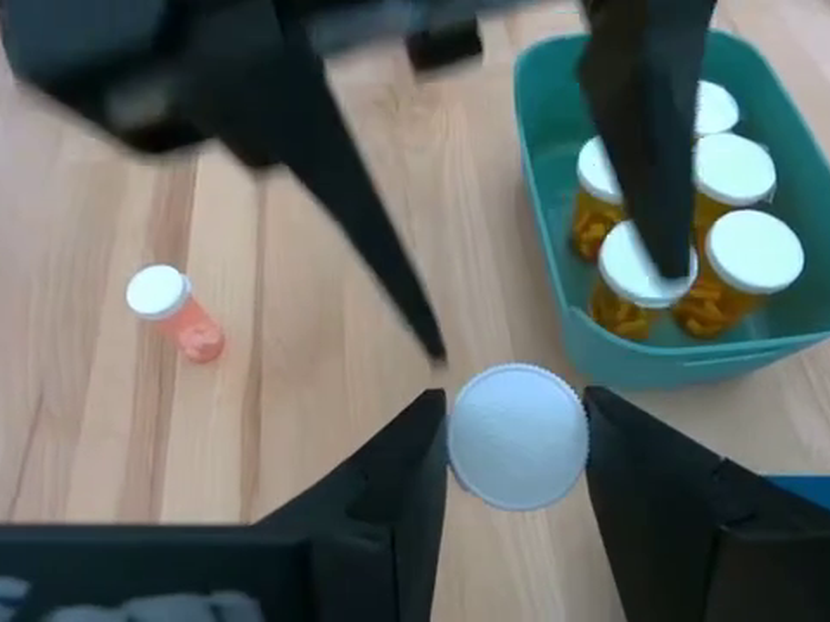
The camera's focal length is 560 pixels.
Question: What's your best estimate of how long the yellow medicine bottle at x=753, y=266 is? Answer in cm. Round it.
Answer: Lengthwise, the yellow medicine bottle at x=753, y=266 comes in at around 7 cm.

Question: Before I do anything, I need to know how wide the yellow medicine bottle at x=753, y=266 is. Answer in cm. Round it.
Answer: The yellow medicine bottle at x=753, y=266 is roughly 4 cm across.

